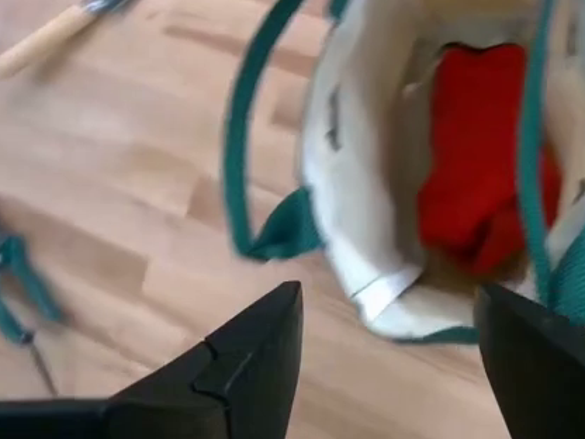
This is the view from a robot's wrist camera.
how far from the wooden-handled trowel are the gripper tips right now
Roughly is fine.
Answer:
0.43 m
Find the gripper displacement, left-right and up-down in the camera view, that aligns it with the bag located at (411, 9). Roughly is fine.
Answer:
right by 0.02 m, up by 0.08 m
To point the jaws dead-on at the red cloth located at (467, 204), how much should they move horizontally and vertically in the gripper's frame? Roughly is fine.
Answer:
right by 0.05 m, down by 0.03 m
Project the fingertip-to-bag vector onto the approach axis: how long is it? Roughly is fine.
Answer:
0.19 m
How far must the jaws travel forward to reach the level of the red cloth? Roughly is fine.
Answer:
0.15 m
